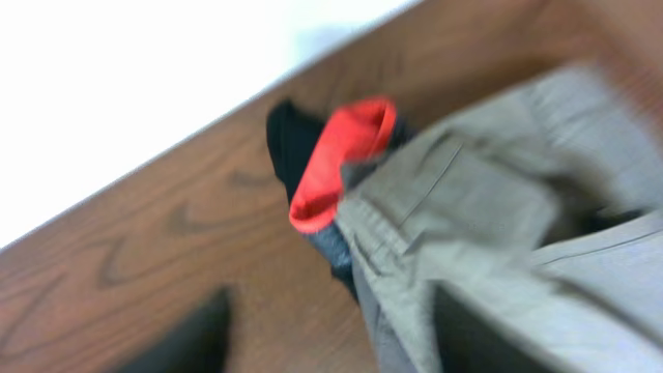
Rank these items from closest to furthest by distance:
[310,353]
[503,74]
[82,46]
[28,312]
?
[82,46] < [310,353] < [503,74] < [28,312]

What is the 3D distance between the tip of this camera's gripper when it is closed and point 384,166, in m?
0.155

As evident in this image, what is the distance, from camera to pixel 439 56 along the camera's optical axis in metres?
0.334

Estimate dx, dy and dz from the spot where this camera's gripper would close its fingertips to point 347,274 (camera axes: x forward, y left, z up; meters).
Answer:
(0.169, -0.015, -0.035)

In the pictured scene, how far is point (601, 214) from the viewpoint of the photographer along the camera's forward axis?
0.243 m

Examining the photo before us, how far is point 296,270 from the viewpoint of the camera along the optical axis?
0.309 meters

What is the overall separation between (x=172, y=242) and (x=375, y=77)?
264 millimetres

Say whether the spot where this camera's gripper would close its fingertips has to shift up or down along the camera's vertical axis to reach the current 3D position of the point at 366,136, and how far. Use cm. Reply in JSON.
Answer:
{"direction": "up", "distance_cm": 7.4}

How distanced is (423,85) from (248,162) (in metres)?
0.190

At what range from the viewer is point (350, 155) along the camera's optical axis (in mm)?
270

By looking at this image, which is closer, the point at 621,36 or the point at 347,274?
the point at 347,274

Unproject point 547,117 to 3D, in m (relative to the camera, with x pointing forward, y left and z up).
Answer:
(0.268, -0.177, 0.054)

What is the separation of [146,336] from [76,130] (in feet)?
0.652

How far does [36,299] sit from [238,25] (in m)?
0.349

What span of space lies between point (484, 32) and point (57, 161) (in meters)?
0.423

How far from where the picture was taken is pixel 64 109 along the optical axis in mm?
261

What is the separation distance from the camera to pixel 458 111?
0.318 meters

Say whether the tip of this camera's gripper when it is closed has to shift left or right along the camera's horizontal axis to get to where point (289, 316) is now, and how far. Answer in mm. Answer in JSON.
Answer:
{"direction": "left", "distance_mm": 34}

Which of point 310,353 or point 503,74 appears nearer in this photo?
point 310,353

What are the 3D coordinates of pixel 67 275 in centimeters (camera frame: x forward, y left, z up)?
(34.8, 27.3, -9.4)

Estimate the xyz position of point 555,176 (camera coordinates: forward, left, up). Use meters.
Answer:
(0.254, -0.173, 0.006)

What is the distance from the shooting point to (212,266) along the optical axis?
0.323 metres

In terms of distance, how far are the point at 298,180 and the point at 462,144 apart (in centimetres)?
13.5

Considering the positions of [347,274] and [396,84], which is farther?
[396,84]

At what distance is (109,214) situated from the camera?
35.6 cm

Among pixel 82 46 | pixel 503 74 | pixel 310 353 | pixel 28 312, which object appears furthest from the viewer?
pixel 28 312

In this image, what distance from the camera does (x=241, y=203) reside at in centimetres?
33.3
